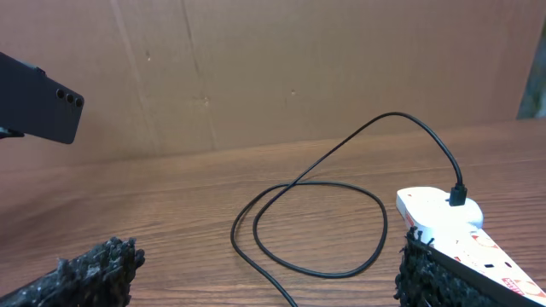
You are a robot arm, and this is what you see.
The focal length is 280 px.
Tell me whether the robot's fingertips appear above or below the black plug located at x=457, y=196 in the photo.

Below.

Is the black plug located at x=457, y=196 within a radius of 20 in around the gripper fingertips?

Yes.

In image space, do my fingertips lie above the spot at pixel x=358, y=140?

No.

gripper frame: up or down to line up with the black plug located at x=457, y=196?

Down.

